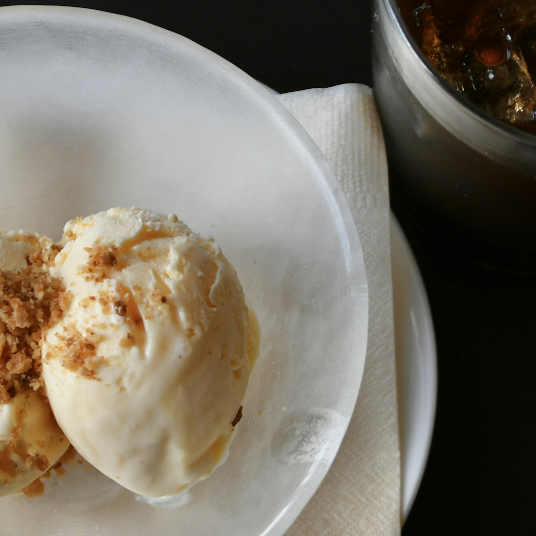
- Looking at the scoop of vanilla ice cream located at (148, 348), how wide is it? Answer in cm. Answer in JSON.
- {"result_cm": 4.1}
